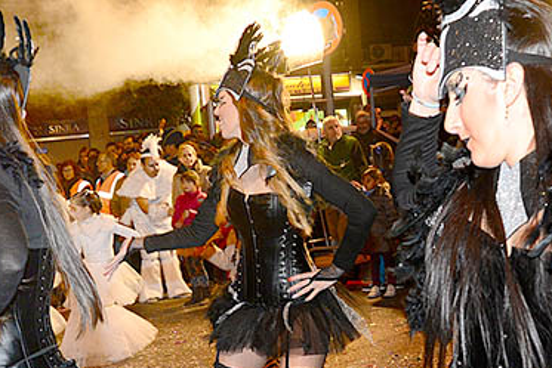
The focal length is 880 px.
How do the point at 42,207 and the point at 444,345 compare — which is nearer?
the point at 444,345

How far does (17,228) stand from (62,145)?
31961 millimetres

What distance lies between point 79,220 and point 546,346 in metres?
9.66

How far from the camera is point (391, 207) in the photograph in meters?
10.8

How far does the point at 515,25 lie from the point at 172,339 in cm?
809

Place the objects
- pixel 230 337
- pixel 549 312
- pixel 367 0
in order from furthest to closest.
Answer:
1. pixel 367 0
2. pixel 230 337
3. pixel 549 312

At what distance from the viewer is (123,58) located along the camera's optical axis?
21.6 m

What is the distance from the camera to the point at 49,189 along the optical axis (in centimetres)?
337

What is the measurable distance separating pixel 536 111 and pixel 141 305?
11101 mm

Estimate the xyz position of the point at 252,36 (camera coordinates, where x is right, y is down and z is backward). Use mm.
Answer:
(-109, -731, -4461)

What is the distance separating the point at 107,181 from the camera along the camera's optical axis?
1481 cm

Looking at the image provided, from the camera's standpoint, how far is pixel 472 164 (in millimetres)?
2259

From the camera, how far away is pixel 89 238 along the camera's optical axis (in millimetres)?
10957

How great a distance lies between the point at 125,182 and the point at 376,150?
4.02m

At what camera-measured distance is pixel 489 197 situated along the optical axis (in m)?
2.11

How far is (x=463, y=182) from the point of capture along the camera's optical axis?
2.27 meters

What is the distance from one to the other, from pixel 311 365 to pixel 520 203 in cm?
222

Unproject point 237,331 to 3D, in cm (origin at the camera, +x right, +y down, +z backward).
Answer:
(-18, 71, -420)

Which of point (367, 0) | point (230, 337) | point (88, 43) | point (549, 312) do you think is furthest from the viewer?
point (367, 0)

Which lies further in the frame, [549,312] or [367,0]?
[367,0]

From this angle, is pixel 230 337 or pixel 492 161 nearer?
pixel 492 161

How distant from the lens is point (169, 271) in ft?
42.7

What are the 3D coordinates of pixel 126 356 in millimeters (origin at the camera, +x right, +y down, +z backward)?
(-1475, 1731, -8838)
